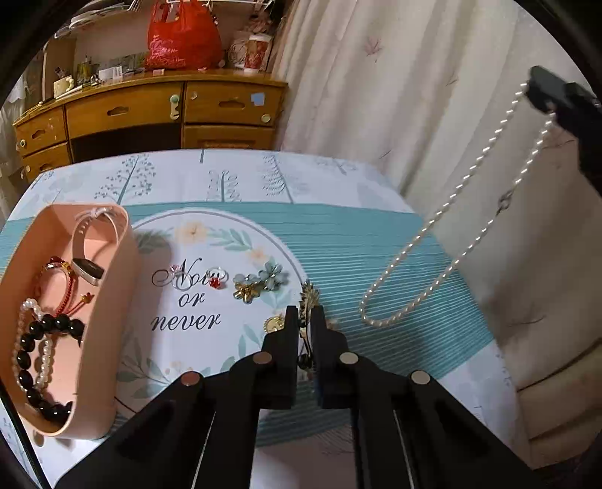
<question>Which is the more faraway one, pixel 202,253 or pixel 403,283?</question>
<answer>Pixel 403,283.</answer>
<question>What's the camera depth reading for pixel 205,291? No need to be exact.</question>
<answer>17 cm.</answer>
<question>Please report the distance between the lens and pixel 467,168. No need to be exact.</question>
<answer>24 cm.</answer>
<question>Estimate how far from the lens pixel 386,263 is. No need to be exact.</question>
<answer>24 cm.</answer>
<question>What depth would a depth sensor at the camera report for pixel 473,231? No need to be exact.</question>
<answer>25 cm.</answer>
